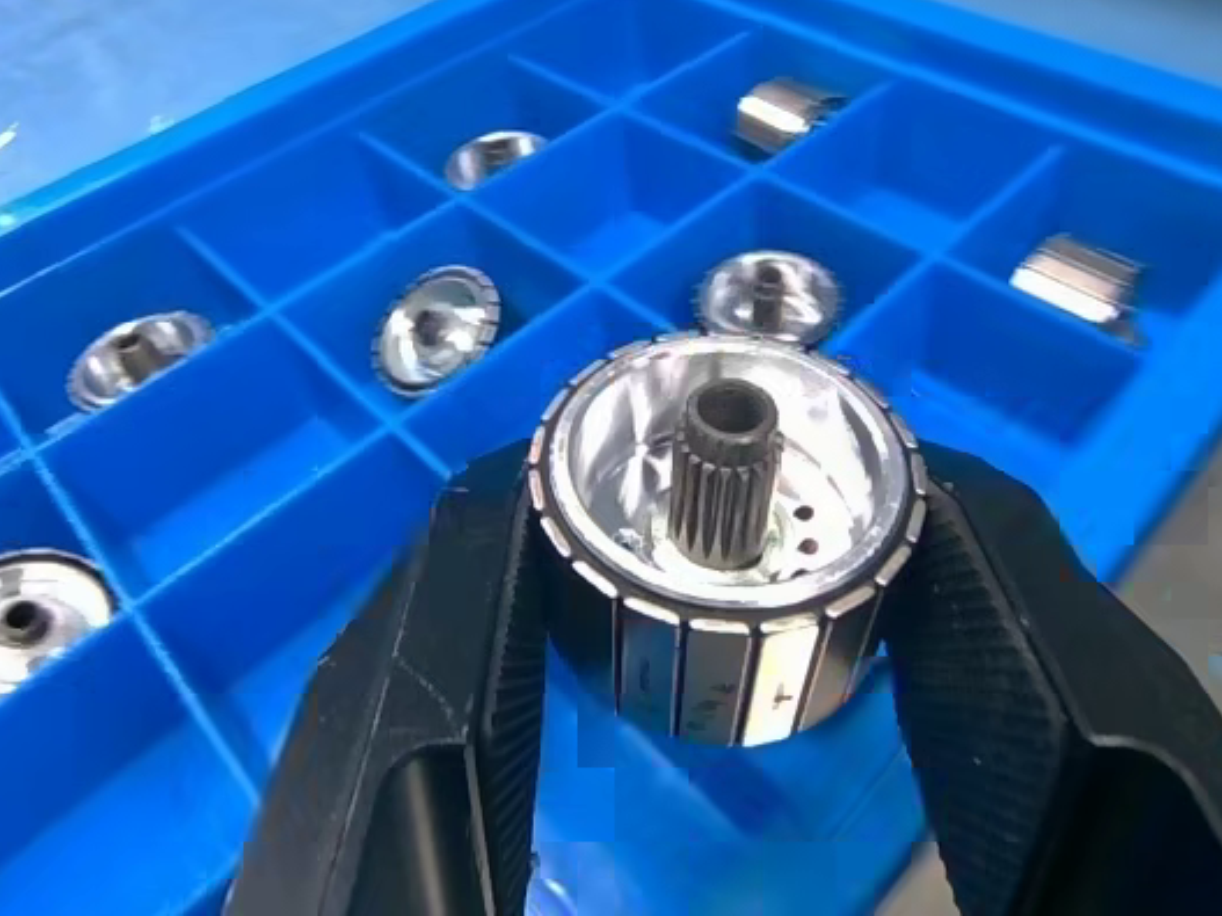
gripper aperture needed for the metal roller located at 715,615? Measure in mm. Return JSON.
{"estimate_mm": 31}
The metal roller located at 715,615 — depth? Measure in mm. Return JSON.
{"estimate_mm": 72}
